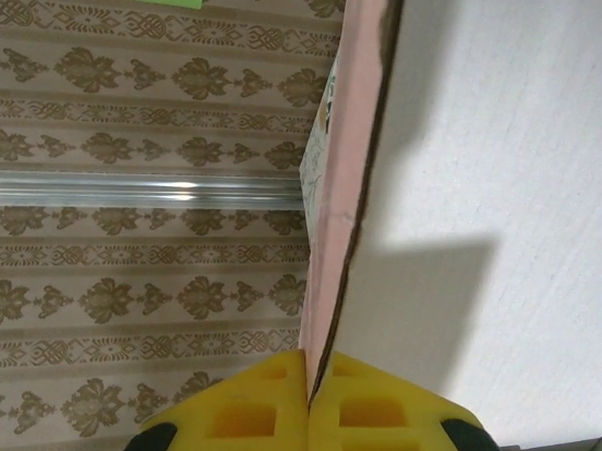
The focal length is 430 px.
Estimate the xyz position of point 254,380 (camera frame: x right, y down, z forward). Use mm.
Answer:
(-8, 28, 78)

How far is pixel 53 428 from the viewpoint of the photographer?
1.708 ft

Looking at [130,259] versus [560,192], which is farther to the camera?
[130,259]

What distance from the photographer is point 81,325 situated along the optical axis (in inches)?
23.10

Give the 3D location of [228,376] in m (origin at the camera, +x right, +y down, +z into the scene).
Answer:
(-0.100, 0.208, 0.592)

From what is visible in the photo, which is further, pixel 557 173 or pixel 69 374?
pixel 69 374

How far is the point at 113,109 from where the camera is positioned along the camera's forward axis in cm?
56.5

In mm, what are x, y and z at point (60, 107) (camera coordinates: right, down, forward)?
(-316, -155, 551)

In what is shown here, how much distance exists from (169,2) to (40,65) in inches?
12.83

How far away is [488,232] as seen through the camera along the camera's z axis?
14.9 centimetres

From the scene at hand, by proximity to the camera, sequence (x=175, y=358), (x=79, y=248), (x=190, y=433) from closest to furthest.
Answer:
(x=190, y=433)
(x=175, y=358)
(x=79, y=248)

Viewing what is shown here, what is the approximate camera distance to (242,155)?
67.4 centimetres

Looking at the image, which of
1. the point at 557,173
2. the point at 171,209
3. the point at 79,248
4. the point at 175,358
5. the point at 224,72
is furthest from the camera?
the point at 171,209

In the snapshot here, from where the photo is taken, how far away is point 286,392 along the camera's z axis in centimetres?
7.4

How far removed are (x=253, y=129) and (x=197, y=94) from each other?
0.101 m

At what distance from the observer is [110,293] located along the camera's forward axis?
61.6cm

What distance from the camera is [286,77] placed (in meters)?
0.551

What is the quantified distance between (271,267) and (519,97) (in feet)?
1.913

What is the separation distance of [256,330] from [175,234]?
0.202 metres

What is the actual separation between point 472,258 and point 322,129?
0.432 m

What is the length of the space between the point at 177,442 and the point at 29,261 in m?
0.670

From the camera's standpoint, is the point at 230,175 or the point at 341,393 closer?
the point at 341,393

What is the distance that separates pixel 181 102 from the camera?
22.40 inches
